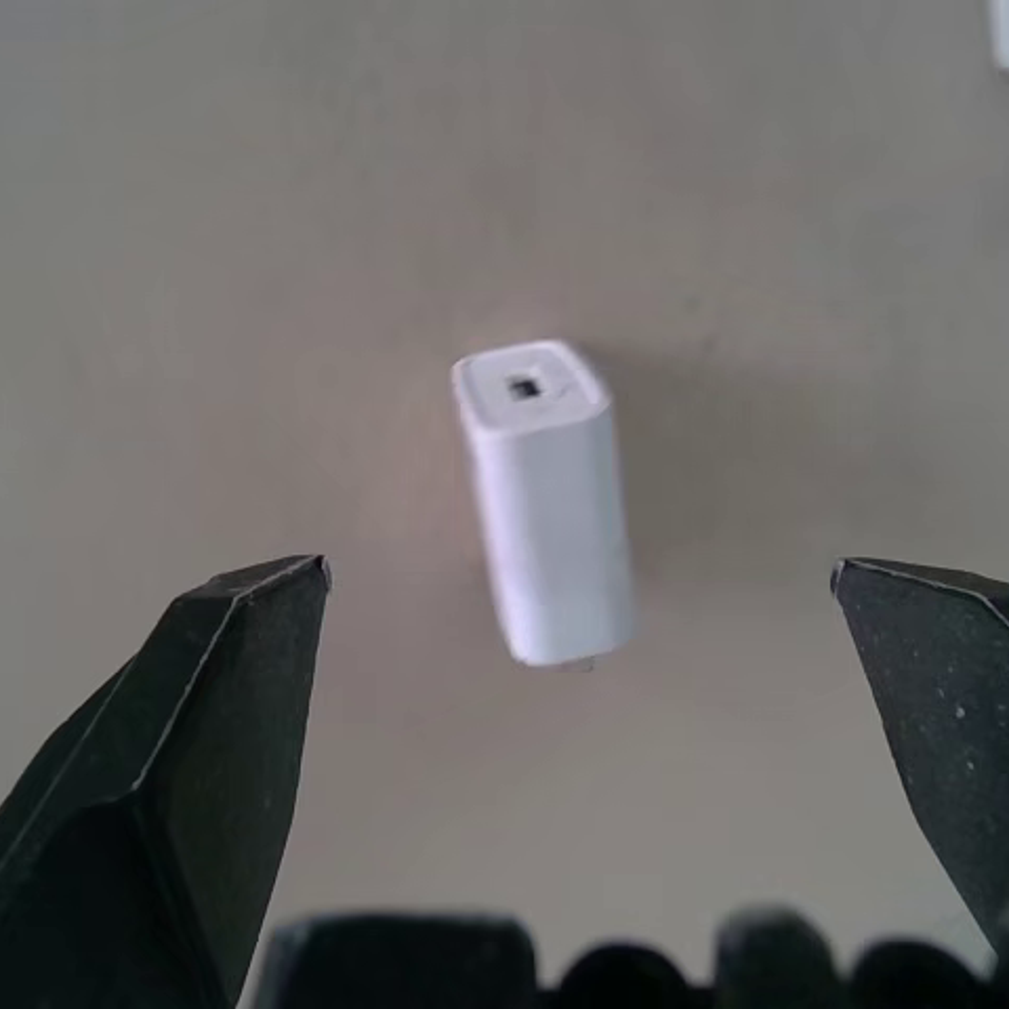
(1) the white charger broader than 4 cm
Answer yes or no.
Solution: no
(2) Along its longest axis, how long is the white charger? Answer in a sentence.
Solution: Measured along its longest side, the white charger is about 5.0 cm.
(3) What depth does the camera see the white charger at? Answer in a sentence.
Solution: The camera sees the white charger at a depth of 11.9 cm.
